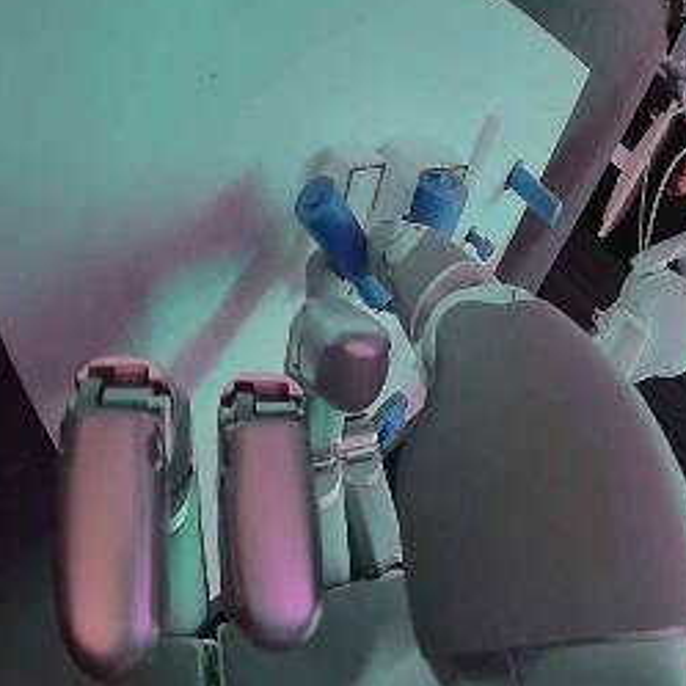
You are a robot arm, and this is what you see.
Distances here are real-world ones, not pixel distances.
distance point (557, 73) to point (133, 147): 26.5 cm
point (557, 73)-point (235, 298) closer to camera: Point (235, 298)
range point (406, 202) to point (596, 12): 23.0 cm
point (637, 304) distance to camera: 28.0 cm
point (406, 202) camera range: 14.9 cm
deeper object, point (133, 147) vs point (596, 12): Point (596, 12)
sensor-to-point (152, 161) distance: 8.8 cm
